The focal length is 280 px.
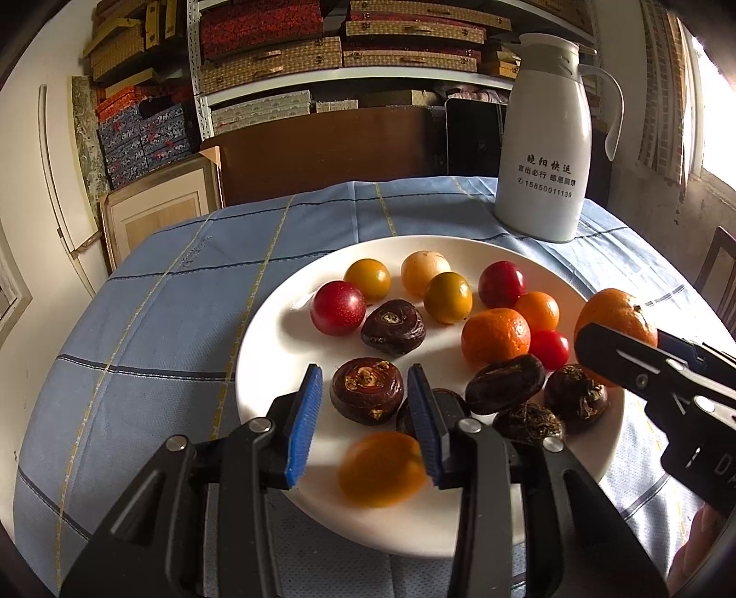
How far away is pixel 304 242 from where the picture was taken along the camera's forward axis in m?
0.348

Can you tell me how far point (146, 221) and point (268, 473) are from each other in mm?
1247

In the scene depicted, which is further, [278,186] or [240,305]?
[278,186]

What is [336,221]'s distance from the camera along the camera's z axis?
38.6 cm

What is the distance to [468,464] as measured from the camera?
0.066 m

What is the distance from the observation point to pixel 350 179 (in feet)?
3.296

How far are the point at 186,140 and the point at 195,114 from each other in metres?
0.117

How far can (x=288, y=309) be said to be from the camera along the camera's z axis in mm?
207

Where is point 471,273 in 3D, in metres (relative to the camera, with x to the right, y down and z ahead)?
(0.099, -0.028, 0.249)

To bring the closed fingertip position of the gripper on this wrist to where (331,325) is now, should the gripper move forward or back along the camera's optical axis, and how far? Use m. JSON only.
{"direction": "forward", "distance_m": 0.059}

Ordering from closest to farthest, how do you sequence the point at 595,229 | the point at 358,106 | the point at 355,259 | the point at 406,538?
the point at 406,538 < the point at 355,259 < the point at 595,229 < the point at 358,106

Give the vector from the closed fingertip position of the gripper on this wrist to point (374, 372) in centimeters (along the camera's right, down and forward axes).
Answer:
(0.6, 0.4, 2.3)

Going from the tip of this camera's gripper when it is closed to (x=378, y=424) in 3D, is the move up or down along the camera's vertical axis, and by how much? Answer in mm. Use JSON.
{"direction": "down", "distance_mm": 31}

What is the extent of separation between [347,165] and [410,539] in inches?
42.72

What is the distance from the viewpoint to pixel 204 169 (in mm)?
846

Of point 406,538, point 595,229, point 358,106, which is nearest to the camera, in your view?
point 406,538

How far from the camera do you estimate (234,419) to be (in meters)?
0.163

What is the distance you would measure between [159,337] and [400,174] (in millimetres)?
1013

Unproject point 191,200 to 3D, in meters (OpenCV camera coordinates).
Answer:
(-0.661, -0.392, 0.887)

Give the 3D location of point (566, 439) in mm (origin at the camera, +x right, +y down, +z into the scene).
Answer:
(119, 80, 120)

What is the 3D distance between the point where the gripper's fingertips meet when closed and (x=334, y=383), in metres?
0.028

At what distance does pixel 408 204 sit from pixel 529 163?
0.199 meters

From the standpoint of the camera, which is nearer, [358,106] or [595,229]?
[595,229]

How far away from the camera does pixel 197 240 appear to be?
0.388m

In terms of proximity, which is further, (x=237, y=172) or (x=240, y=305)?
(x=237, y=172)

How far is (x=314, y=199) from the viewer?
461 millimetres

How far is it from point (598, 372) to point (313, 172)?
107.0 cm
